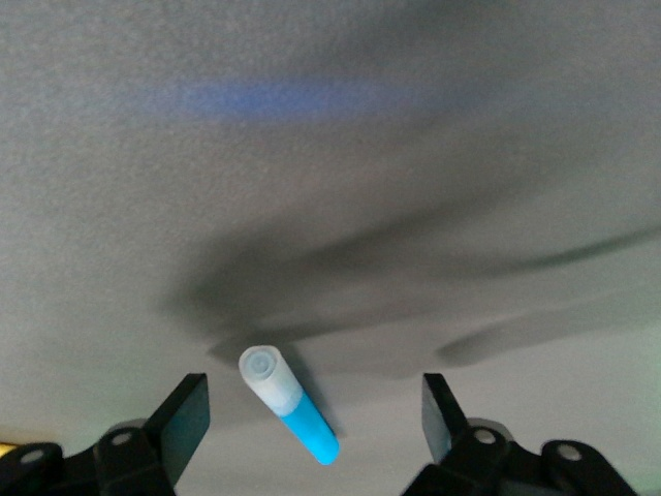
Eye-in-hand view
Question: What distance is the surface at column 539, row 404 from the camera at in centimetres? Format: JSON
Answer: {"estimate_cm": 20.2}

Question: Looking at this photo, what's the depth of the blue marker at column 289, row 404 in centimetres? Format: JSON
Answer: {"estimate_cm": 15.3}

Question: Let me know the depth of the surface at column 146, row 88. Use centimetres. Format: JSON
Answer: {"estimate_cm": 6.6}

